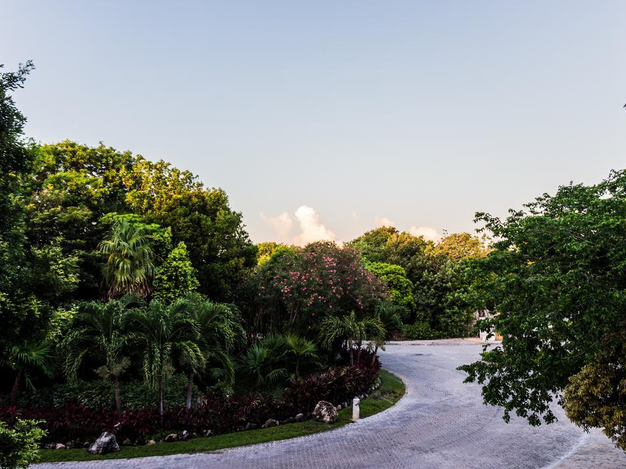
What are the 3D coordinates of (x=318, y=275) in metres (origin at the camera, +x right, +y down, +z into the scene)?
(0.32, 1.91, 21.18)

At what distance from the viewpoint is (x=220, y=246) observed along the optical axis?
26323 mm

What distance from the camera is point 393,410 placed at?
15.7m

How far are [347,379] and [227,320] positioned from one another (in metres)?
4.79

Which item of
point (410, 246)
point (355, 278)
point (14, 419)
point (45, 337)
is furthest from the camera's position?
point (410, 246)

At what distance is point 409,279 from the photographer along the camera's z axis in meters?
42.0

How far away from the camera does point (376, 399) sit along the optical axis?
17.0 metres

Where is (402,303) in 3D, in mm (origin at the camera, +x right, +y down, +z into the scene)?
(8030, 6161, 39610)

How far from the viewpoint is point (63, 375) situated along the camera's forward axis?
16880 mm

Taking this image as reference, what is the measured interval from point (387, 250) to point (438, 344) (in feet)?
43.7

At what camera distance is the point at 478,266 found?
9.29 m

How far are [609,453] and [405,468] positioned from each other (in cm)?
562

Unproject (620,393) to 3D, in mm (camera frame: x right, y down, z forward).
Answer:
(5251, 2725, 7280)

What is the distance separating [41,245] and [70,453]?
1266cm

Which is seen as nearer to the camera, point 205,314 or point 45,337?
point 45,337

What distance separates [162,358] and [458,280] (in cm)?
2778

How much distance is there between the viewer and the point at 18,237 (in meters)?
7.34

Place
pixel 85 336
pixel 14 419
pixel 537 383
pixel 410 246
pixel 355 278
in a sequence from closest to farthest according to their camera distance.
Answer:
pixel 537 383
pixel 14 419
pixel 85 336
pixel 355 278
pixel 410 246

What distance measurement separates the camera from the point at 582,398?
7625 mm

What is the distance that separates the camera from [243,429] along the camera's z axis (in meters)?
13.5

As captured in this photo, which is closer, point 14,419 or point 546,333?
point 546,333

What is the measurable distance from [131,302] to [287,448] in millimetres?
9588

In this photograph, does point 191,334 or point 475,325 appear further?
point 191,334
